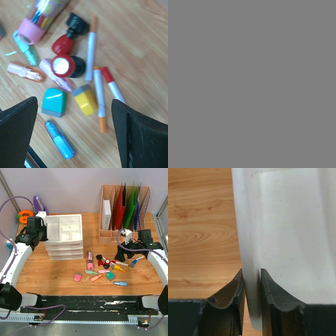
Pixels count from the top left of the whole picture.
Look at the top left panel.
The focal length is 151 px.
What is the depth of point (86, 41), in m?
0.283
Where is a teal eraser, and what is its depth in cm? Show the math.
Position in the image: (53, 102)
Edges: (52, 115), (56, 88)
Apparent size = sqrt((56 - 52)^2 + (115 - 88)^2) = 27 px
True size ≈ 5.3 cm
Distance from the camera = focal length * true size / apparent size = 151 * 5.3 / 27 = 29.6 cm
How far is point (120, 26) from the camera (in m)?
0.265
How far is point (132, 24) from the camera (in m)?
0.259
